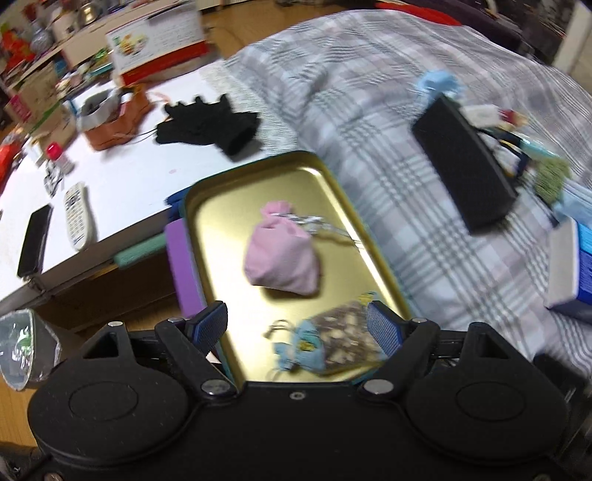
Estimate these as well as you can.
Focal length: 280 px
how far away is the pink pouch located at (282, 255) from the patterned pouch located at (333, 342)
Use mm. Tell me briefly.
Best guess: 98 mm.

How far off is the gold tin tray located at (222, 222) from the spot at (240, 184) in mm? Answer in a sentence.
They're about 61 mm apart.

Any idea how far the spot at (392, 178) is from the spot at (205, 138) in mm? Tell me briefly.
approx 312 mm

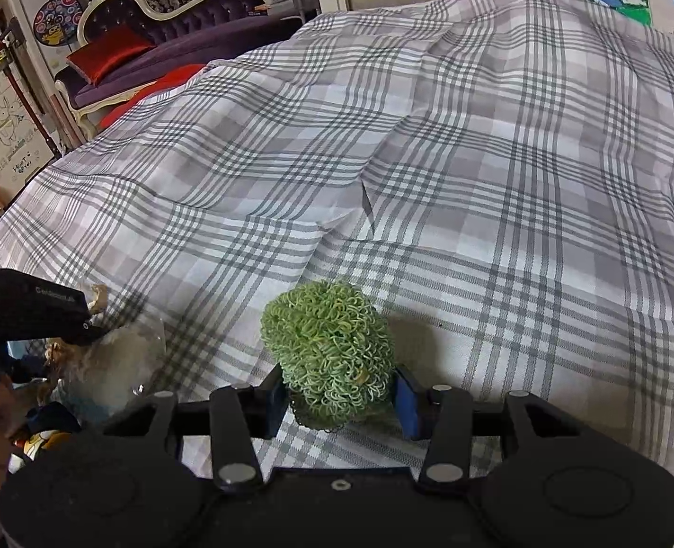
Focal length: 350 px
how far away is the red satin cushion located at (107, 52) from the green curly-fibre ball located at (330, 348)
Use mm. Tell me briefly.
Best guess: 2062 mm.

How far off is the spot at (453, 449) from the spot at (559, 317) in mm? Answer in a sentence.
They're about 142 mm apart.

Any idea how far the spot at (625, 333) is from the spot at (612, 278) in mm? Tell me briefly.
approx 41 mm

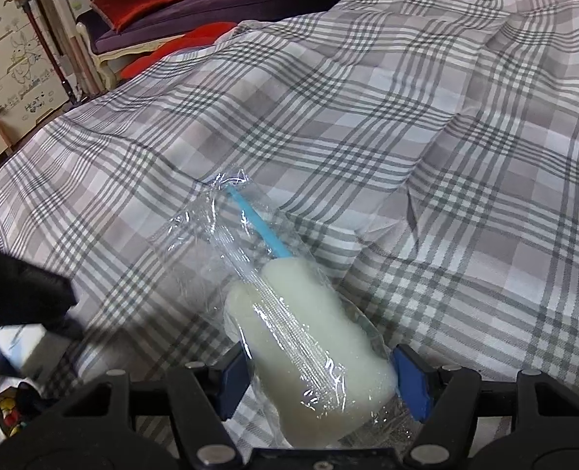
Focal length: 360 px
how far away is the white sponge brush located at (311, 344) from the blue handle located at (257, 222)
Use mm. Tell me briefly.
Best guess: 70 mm.

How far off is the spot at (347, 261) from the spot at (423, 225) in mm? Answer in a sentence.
They're about 53 mm apart.

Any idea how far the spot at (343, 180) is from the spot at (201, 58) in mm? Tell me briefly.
approx 343 mm

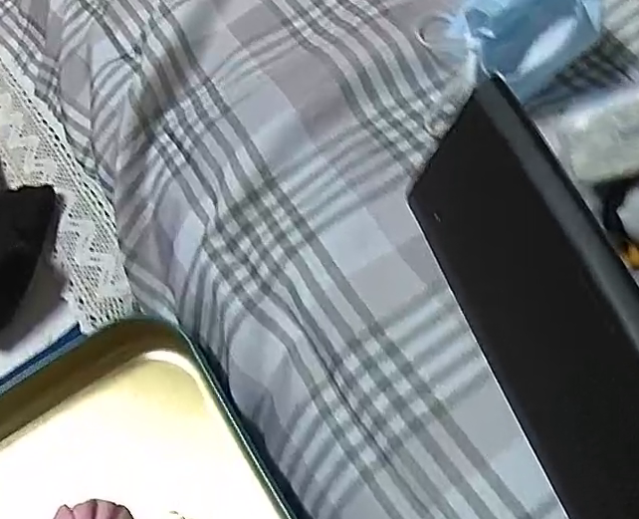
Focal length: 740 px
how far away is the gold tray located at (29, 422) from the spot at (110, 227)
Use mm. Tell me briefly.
Best guess: 124 mm.

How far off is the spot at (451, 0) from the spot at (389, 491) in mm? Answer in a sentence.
They're about 239 mm apart.

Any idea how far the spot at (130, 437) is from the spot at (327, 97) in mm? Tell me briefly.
approx 187 mm

